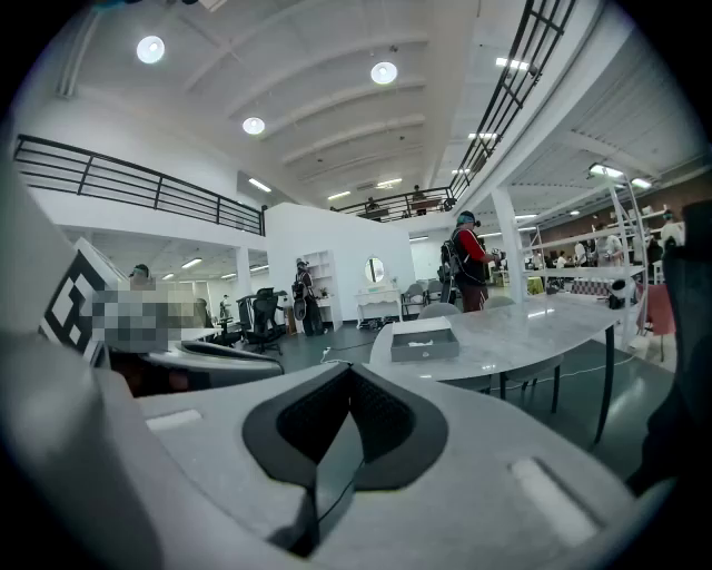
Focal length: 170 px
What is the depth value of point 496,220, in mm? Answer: Close to 4566 mm.
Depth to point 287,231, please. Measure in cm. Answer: Approximately 434.4 cm.
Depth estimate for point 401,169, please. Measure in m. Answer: That's 5.603 m.
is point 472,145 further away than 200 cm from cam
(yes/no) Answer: yes
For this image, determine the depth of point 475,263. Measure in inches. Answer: Estimated at 63.5 in.
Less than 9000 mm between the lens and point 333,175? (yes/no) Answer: yes
